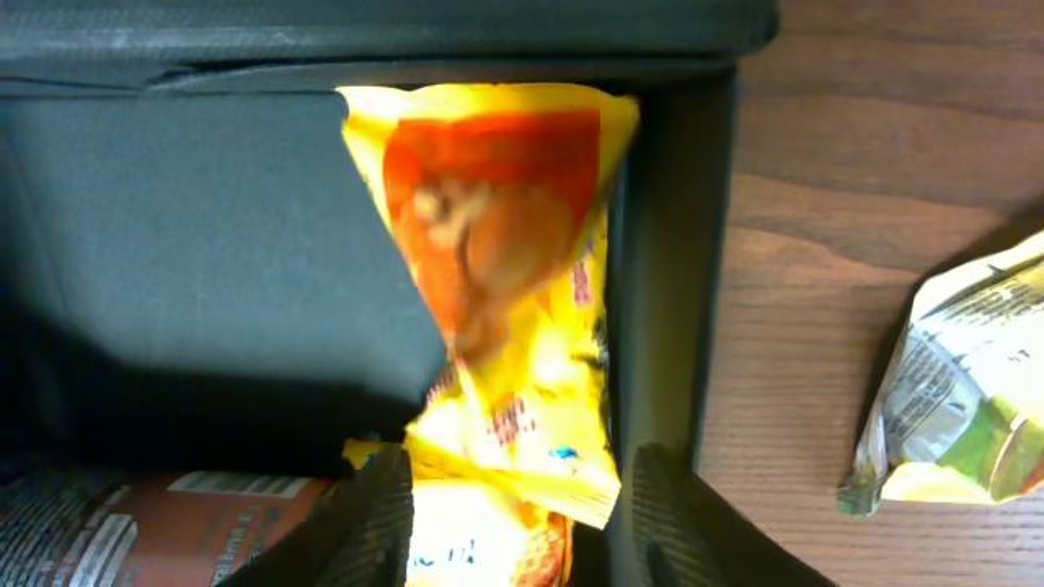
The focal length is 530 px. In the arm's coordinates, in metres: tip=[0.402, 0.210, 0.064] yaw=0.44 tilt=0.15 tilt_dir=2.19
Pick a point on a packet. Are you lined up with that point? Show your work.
Packet: pixel (951, 442)
Spot straight below the gripper: (522, 382)
Gap right in the picture ≈ 0.117 m
Gap up in the picture ≈ -0.017 m
Picture right, in the arm's axes = (cos(yaw), sin(yaw)) = (cos(0.44), sin(0.44)) = (0.905, 0.426)
Picture up, in the arm's axes = (-sin(yaw), cos(yaw)) = (-0.426, 0.905)
Move = gap right * picture right + gap up * picture up = 0.117 * (0.905, 0.426) + (-0.017) * (-0.426, 0.905) = (0.113, 0.034) m
Target = tip + move = (0.402, 0.210) + (0.113, 0.034) = (0.515, 0.244) m
Length of the move = sqrt(0.113^2 + 0.034^2) = 0.118 m
Lined up (within 0.02 m)? 0.118 >= 0.02, so no
